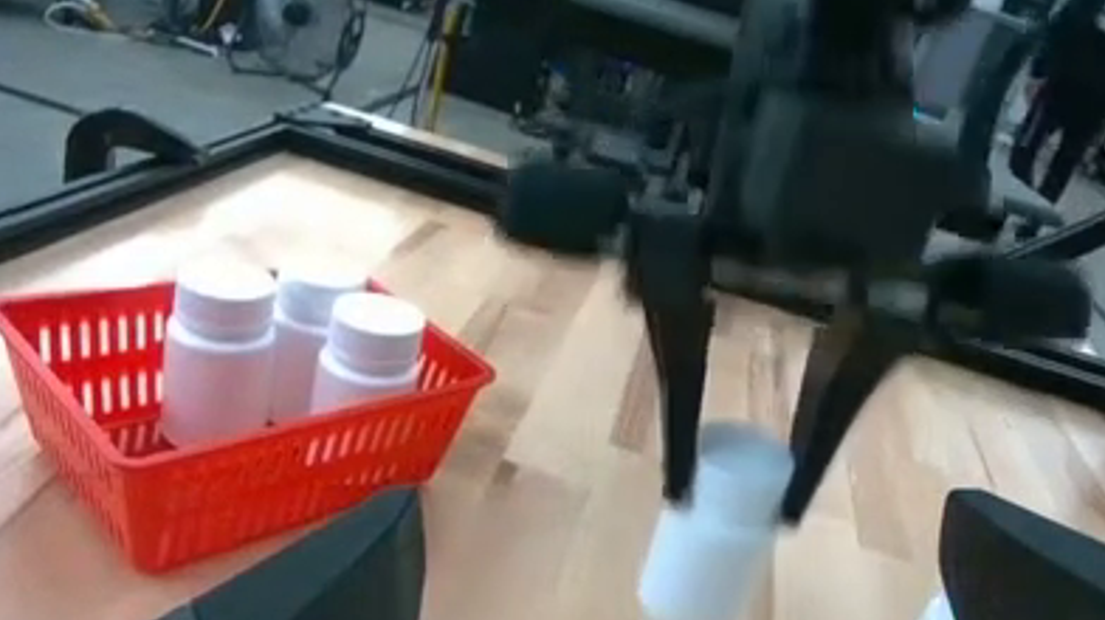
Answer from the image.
To bring the red basket near (187, 503) to the middle of the view, should the viewport pan right or left?
left
If the pill bottle near (218, 328) is the target, which direction of camera turn would correct the aim, left or right?
left
If only the right half of the picture were blacked out, would the red basket near (187, 503) be mostly blacked out too?
no
